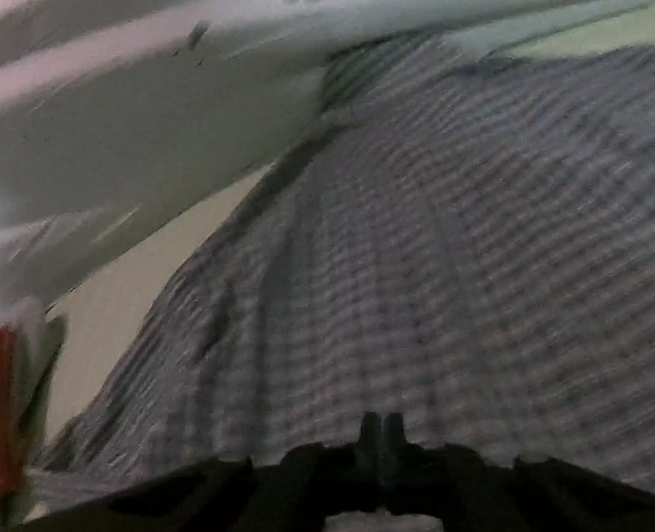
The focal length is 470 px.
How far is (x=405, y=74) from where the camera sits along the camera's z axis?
396mm

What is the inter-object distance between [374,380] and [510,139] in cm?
19.3

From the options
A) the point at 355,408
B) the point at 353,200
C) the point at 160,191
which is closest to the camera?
the point at 355,408

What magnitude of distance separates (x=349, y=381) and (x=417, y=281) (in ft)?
0.220

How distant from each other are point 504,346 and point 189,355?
0.200m

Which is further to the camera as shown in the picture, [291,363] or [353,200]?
[353,200]

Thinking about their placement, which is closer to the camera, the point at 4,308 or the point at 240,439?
the point at 240,439

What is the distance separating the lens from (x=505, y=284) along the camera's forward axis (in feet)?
0.750

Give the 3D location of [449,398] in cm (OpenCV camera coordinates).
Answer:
(5.5, 5.9, 20.1)

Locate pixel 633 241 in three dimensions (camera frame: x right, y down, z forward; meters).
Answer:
(0.157, -0.016, 0.206)

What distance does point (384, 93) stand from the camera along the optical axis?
0.403 metres

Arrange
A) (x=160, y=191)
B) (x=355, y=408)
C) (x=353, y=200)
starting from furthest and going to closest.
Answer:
(x=160, y=191) > (x=353, y=200) > (x=355, y=408)

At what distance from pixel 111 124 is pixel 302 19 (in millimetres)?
207

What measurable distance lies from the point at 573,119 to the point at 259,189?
10.36 inches

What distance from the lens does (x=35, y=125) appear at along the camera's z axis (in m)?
0.395

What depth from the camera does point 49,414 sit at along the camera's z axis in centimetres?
41.0

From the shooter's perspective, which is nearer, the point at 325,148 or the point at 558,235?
the point at 558,235

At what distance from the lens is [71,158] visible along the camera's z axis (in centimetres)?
42.8

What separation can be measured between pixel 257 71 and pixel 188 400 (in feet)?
0.983

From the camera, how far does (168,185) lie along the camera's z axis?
472 millimetres

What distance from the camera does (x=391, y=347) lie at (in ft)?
0.783

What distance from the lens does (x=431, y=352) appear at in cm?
22.3

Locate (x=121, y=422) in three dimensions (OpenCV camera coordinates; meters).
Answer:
(-0.159, 0.115, 0.319)
